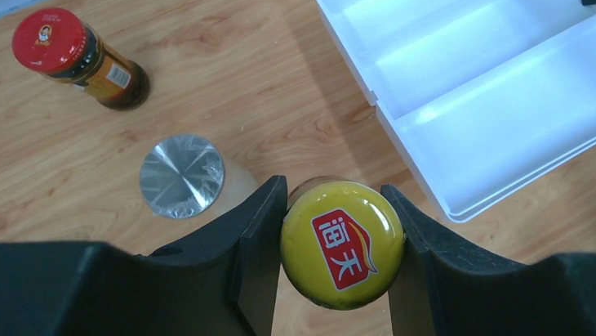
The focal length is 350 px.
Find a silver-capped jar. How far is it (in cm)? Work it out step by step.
Location: (181, 176)
Edge pixels: (166, 217), (217, 150)
Size in pixels = sqrt((217 - 166)**2 + (217 - 150)**2) = 84 px
Real size ~ 6.4 cm
Depth = focal length * real size / size in pixels = 350 * 6.4 / 84 = 26.7 cm
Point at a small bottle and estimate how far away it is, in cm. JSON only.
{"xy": [342, 244], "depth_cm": 9.2}
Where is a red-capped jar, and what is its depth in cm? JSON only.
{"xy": [73, 58], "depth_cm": 33.2}
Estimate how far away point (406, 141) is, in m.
0.334
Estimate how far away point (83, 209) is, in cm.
42.8
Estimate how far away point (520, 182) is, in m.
0.316
